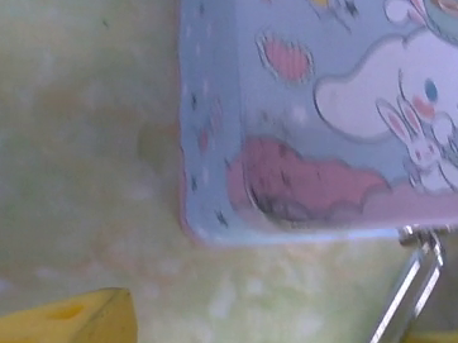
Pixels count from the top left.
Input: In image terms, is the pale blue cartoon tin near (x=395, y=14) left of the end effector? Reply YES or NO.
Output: NO.
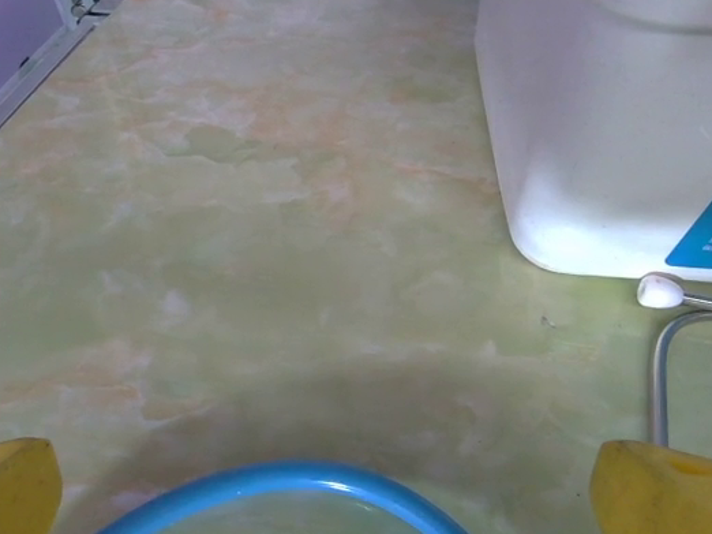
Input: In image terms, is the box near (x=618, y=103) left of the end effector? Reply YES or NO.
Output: NO.
